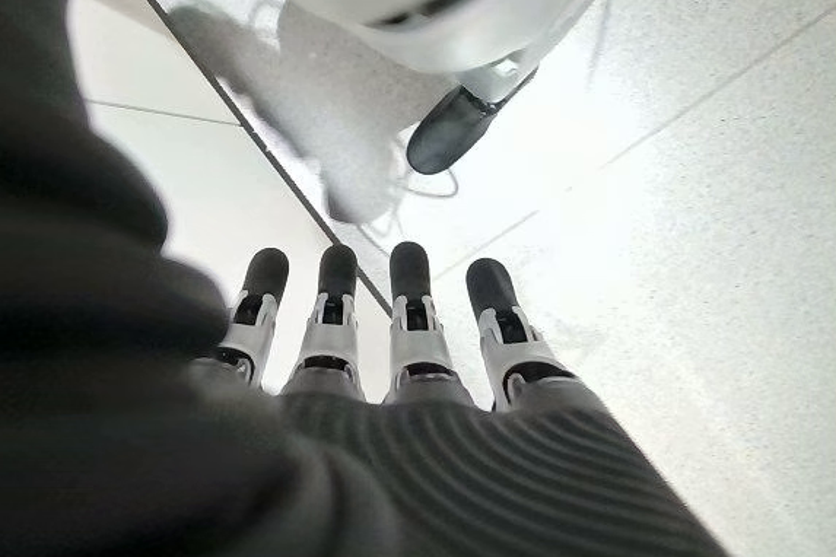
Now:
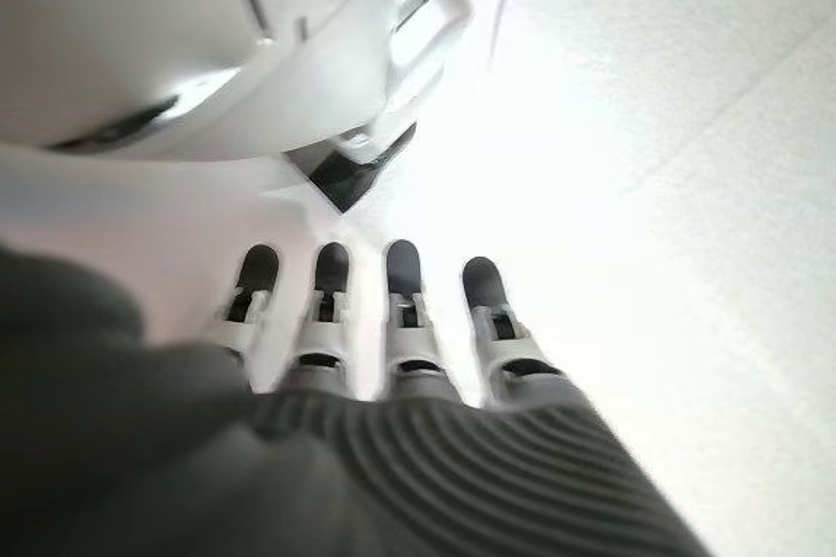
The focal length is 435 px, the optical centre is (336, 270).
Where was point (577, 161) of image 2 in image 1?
[530, 150]
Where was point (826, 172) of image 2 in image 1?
[790, 192]
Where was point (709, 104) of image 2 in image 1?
[674, 106]
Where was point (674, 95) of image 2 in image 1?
[639, 93]
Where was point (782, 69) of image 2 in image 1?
[761, 76]
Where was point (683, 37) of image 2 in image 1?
[658, 32]
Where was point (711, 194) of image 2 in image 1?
[660, 200]
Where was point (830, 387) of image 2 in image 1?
[755, 407]
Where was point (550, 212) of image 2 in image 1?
[498, 198]
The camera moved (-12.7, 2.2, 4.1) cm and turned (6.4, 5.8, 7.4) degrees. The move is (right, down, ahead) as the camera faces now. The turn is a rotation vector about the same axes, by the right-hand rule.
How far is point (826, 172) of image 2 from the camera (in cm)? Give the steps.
Same point in image 1: (790, 192)
Lens distortion: too large to triangulate
Depth by eye ≈ 49.2 cm
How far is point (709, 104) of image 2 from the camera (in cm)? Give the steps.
Same point in image 1: (674, 106)
Lens distortion: small
Corrected for the turn = (674, 106) rotated by (-6.4, -5.8, -7.4) degrees = (580, 133)
Disparity in x = 580 - 709 = -129 px
Pixels from centre = 580 - 336 = 244 px
Depth = (focal length * move right - pixels from centre * move ahead) / disparity = (435 * (-12.7) - 244 * 4.1) / (-129) = (-5524.5 - 1000.4) / (-129) = -6524.9 / (-129) = 50.6 cm
